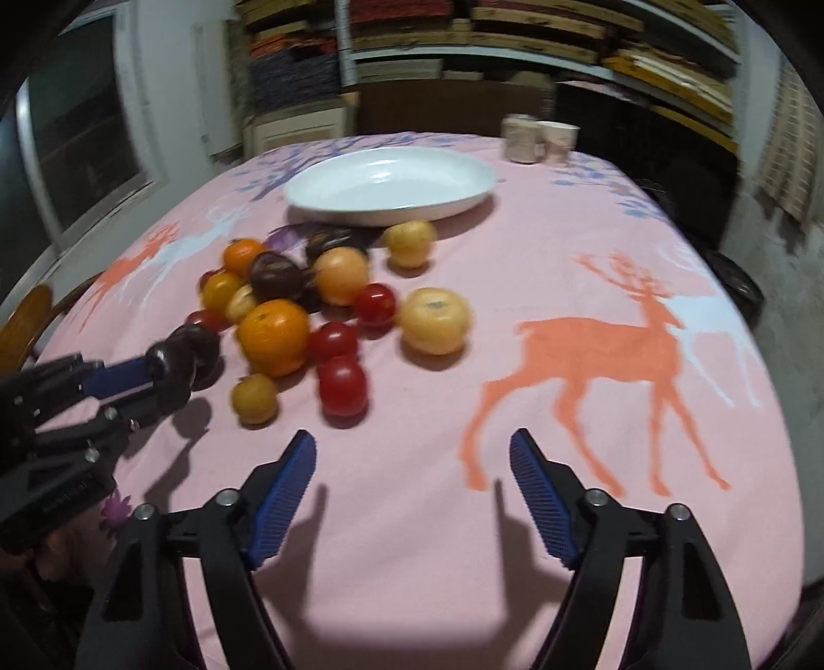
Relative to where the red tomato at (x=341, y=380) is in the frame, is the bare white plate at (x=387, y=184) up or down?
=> up
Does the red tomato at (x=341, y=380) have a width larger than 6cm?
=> no
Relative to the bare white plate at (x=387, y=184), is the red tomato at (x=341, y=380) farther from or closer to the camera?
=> closer
